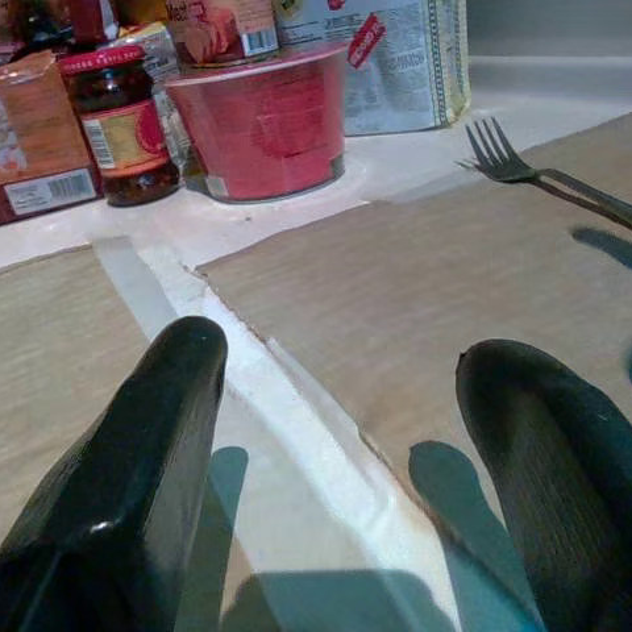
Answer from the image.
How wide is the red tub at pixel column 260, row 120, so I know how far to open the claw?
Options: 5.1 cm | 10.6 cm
10.6 cm
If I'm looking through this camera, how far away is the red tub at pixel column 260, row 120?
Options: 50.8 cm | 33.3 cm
33.3 cm
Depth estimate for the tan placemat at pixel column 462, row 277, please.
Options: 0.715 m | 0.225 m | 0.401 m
0.225 m
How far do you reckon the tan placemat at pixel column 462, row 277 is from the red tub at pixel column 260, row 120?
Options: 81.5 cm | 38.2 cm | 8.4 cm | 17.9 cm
17.9 cm
